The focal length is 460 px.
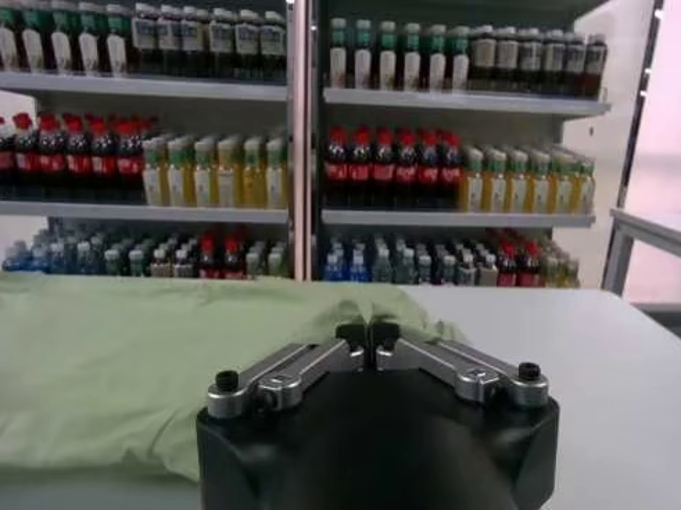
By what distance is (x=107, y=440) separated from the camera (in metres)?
0.336

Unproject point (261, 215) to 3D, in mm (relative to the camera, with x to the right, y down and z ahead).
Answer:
(-237, -120, 1428)

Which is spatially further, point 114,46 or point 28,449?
point 114,46

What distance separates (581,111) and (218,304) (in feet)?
4.298

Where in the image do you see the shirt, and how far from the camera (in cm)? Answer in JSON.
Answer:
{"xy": [70, 361], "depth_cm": 44.0}

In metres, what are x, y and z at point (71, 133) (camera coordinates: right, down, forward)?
(-0.783, -0.355, 1.414)

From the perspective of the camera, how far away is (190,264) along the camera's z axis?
1482 mm

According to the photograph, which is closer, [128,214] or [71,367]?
[71,367]

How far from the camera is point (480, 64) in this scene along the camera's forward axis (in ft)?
4.453

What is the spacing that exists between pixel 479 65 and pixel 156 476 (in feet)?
4.534

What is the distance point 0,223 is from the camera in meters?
2.166

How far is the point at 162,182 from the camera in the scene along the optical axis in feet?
4.684

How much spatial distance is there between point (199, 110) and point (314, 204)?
2.055 feet

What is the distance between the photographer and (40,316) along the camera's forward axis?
0.523 m

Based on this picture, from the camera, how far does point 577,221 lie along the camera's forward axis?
1.408 metres

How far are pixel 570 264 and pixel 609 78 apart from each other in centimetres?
60.2

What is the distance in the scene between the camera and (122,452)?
1.052ft

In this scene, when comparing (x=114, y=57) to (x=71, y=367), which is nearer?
(x=71, y=367)
